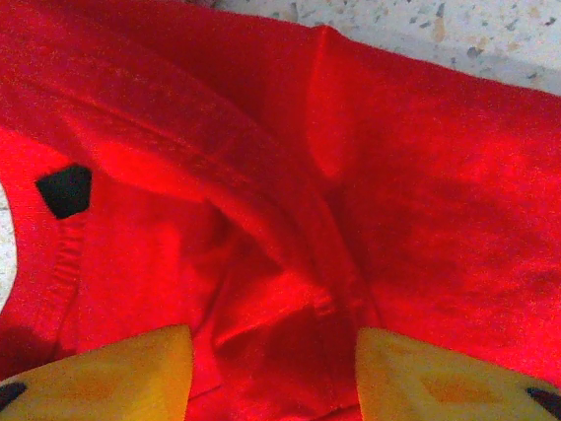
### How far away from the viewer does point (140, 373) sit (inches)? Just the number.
2.6

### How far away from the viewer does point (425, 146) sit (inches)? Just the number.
3.8

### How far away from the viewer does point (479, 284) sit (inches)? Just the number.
3.9

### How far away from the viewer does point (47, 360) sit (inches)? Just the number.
5.7

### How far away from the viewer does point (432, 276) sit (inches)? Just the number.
4.0

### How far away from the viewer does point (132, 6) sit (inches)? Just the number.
3.6

